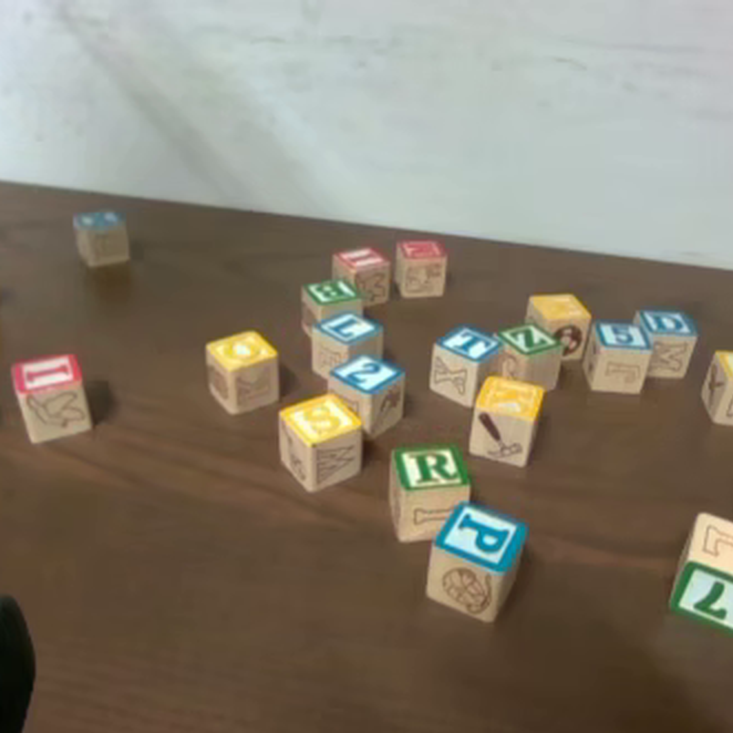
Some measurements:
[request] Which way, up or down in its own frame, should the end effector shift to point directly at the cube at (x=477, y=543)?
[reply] down
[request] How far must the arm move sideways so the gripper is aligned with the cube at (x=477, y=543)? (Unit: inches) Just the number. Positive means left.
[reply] -1.4
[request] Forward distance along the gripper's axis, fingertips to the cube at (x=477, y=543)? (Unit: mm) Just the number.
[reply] 158
